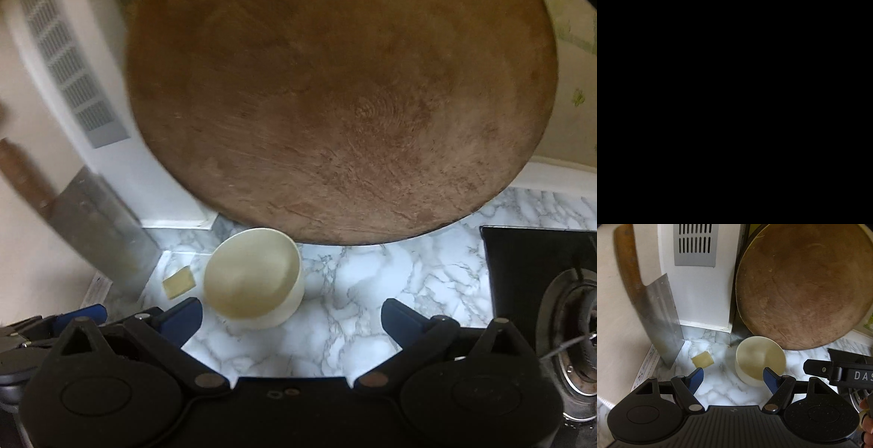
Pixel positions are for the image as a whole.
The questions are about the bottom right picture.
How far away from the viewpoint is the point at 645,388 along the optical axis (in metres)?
0.076

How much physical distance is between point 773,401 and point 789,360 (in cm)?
30.4

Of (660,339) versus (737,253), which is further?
(660,339)

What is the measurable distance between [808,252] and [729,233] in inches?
4.98

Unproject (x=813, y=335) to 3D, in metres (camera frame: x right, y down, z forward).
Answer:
(0.215, -0.009, 0.302)

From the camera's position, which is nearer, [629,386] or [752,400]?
[629,386]

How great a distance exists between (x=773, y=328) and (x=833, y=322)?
0.173m

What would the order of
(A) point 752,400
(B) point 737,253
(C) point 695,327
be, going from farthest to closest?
(C) point 695,327, (A) point 752,400, (B) point 737,253

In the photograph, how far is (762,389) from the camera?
0.906 ft

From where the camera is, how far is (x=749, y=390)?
273mm

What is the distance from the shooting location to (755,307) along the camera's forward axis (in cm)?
23.9

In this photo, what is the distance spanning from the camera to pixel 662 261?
7.34 inches

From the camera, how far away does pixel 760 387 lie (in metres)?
0.279

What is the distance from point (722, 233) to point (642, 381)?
29.5 cm

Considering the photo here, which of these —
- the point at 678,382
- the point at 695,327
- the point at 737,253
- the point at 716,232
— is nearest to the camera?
the point at 678,382

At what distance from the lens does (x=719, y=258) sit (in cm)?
18.7

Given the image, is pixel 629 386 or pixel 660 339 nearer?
pixel 629 386

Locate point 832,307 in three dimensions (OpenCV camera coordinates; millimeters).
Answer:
(223, -70, 222)

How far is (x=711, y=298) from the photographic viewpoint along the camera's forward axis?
0.250 metres

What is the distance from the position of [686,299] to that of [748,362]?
20.4 centimetres

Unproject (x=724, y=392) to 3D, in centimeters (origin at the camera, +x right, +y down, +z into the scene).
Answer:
(-1.9, 11.6, 26.4)

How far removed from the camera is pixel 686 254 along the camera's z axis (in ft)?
0.593

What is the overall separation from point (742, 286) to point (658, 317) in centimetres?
15.9
